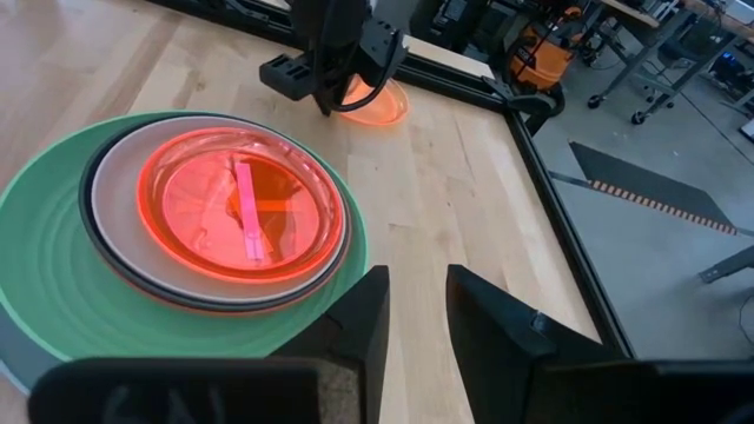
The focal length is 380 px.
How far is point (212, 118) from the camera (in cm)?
33.6
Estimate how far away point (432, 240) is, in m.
0.43
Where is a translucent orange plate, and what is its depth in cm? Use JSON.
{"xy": [243, 207], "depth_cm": 30.8}
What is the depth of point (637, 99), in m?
4.04
